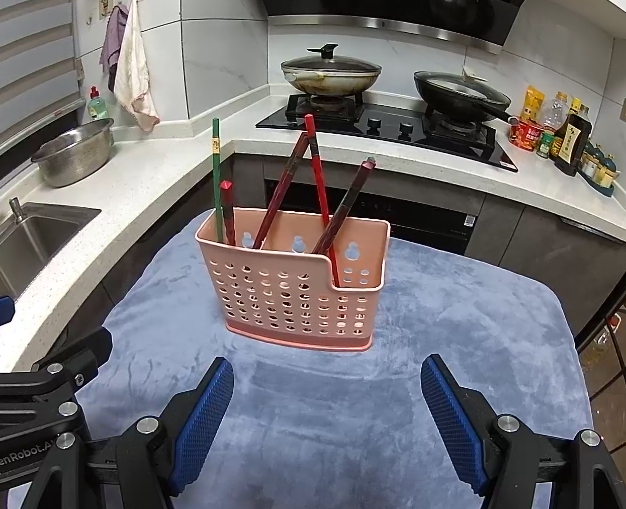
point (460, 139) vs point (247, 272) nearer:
point (247, 272)
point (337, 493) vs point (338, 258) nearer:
point (337, 493)
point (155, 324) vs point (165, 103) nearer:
point (155, 324)
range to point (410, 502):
211mm
